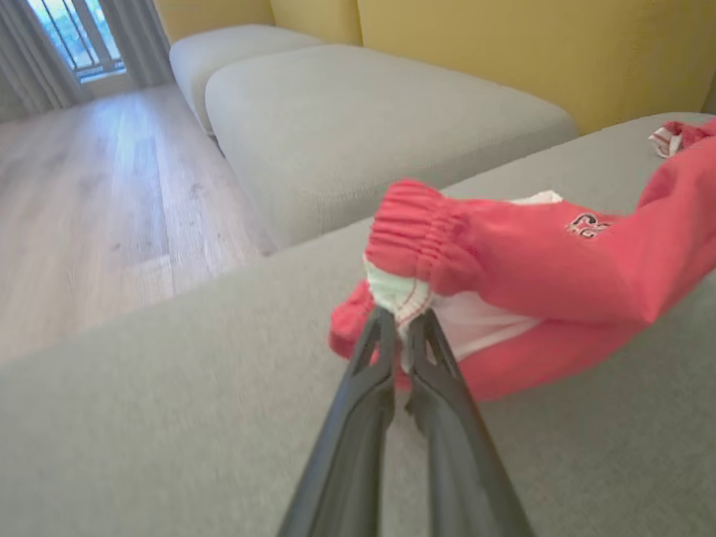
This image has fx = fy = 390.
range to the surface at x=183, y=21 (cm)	229
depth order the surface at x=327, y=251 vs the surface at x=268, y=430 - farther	surface at x=327, y=251
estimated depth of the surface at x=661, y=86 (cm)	65
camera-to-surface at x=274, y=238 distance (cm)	77
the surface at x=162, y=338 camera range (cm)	33
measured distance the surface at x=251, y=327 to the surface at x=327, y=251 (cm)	11
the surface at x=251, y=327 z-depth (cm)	31
